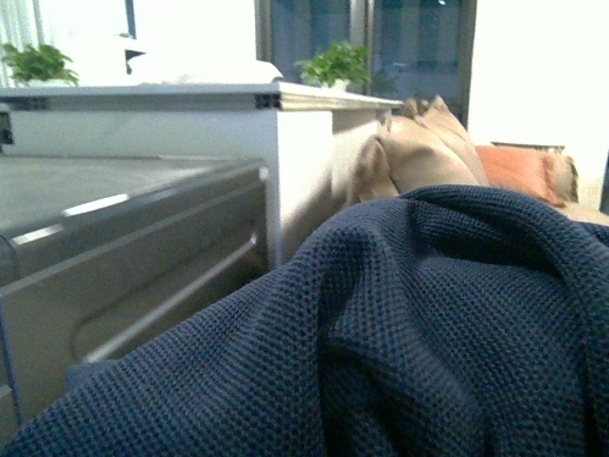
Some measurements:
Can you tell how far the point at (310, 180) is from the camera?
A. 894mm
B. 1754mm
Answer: A. 894mm
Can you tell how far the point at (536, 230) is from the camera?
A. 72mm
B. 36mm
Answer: A. 72mm
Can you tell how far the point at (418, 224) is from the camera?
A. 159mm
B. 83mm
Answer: B. 83mm
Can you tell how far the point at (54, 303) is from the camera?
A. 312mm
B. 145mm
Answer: A. 312mm
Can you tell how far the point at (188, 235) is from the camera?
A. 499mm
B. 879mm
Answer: A. 499mm
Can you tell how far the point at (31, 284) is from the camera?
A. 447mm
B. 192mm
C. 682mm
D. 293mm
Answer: D. 293mm
